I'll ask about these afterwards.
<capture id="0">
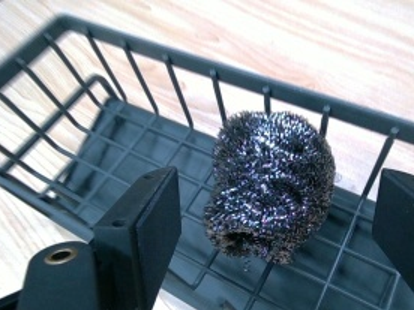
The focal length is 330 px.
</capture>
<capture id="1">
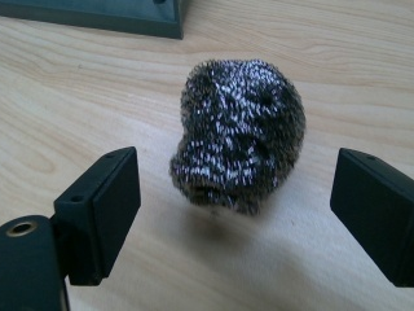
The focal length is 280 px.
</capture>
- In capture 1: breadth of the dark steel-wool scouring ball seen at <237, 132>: 0.050 m
